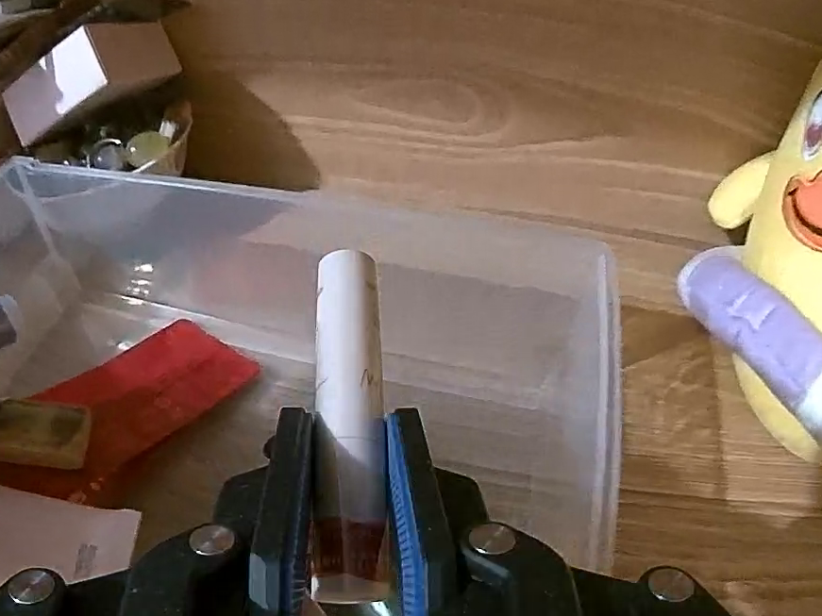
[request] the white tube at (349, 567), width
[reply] 0.013 metres
